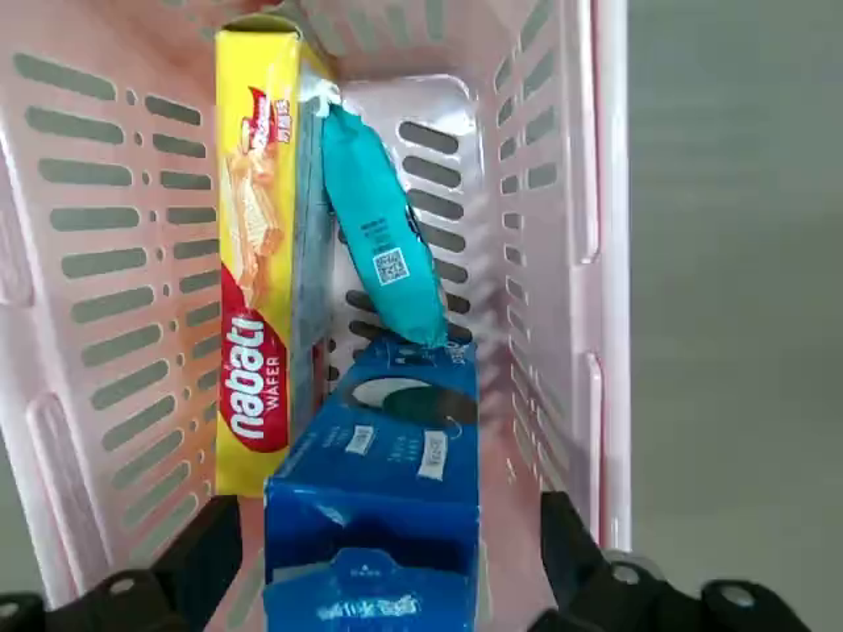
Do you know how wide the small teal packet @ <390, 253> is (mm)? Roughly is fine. 34
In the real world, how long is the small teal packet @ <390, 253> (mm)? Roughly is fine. 123
